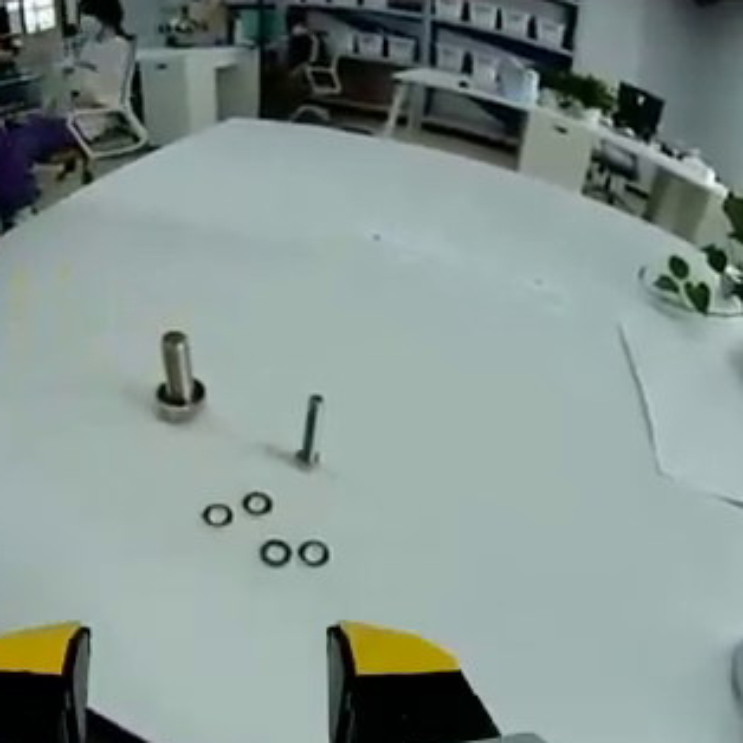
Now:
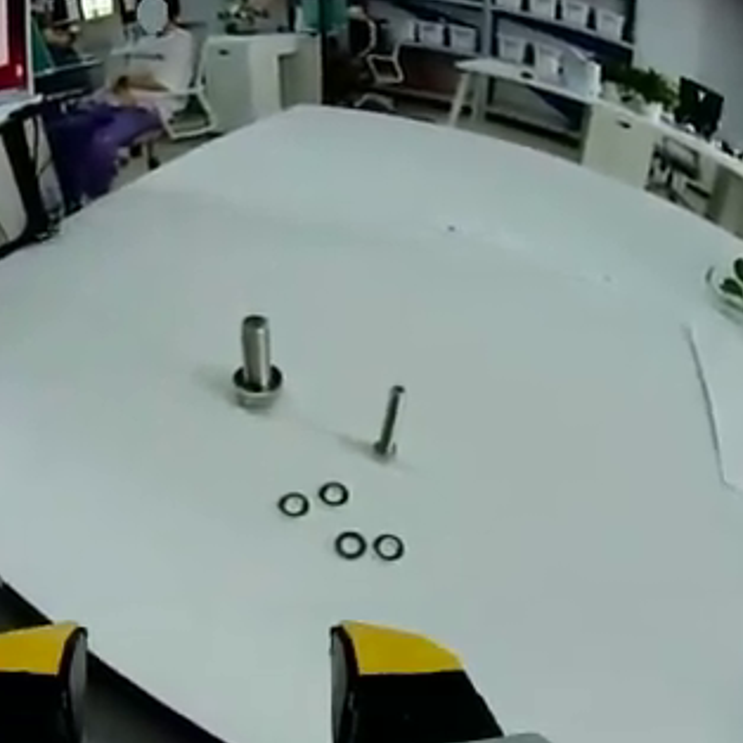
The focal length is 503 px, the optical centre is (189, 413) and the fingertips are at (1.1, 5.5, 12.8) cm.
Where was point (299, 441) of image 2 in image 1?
[222, 452]
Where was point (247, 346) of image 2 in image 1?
[168, 361]
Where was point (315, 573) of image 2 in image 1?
[242, 582]
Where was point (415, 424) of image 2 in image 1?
[337, 433]
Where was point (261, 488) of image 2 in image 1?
[185, 501]
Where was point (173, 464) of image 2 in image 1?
[99, 480]
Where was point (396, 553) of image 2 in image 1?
[322, 559]
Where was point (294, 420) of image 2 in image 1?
[217, 432]
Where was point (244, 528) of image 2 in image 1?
[169, 540]
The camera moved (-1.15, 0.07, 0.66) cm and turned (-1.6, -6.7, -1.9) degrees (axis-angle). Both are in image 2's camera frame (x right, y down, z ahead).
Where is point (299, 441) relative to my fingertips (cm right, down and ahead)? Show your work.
In image 1: (222, 452)
Lens distortion: too large to triangulate
Estimated depth ≈ 34.0 cm
Right of the camera = (x - centre x) × depth / focal length = (299 - 189) × 34.0 / 503 = 7.4 cm
Down from the camera = (y - centre y) × depth / focal length = (441 - 413) × 34.0 / 503 = 1.9 cm
From the fingertips = (right, down, depth) - fingertips = (7.4, 1.9, 34.0) - (1.1, 5.5, 12.8) = (6.3, -3.6, 21.2) cm
If I closed now, would that point be between the fingertips? no
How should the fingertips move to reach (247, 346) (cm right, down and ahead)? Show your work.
In image 1: (168, 361)
Lens distortion: small
With the camera's turn undone = (168, 361) rotated by (1.6, 6.7, 1.9) degrees = (229, 347)
Shift in x = 229 - 247 = -18 px
Pixels from centre = 229 - 189 = 40 px
Depth = (focal length × move right - pixels from centre × move ahead) / shift = (503 × (-1.15) - 40 × 0.66) / (-18) = (-578.45 - 26.4) / (-18) = -604.85 / (-18) = 33.6 cm
Right of the camera = (x - centre x) × depth / focal length = (247 - 189) × 33.6 / 503 = 3.9 cm
Down from the camera = (y - centre y) × depth / focal length = (346 - 413) × 33.6 / 503 = -4.5 cm
From the fingertips = (right, down, depth) - fingertips = (3.9, -4.5, 33.6) - (1.1, 5.5, 12.8) = (2.8, -10.0, 20.8) cm
If I closed now, would that point be between the fingertips? no
